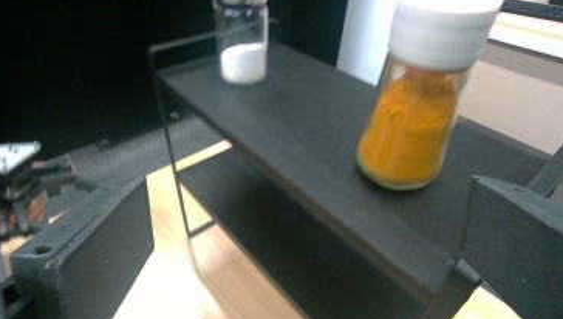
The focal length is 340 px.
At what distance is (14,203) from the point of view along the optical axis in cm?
48.7

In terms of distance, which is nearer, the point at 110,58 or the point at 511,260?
the point at 511,260

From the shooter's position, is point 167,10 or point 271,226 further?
point 167,10

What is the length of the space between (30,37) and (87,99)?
23.0cm

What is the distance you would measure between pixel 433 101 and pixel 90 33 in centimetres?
106.7

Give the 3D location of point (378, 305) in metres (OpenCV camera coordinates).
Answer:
(0.110, 0.167, 0.381)

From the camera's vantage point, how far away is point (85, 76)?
103.5 cm

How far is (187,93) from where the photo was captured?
400 millimetres

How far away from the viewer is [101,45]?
1.023 meters

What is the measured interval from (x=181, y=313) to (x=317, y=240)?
0.294m

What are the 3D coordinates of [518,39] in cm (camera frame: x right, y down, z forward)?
(89.8, -45.4, 128.9)

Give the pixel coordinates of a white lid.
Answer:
[443, 28]

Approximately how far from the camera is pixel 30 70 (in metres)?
0.923

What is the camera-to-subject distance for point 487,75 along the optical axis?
56.92 inches

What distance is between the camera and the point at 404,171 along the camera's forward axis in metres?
0.255

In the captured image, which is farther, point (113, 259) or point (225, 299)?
point (225, 299)

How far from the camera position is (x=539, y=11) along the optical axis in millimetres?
1349

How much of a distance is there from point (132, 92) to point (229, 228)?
88.8cm
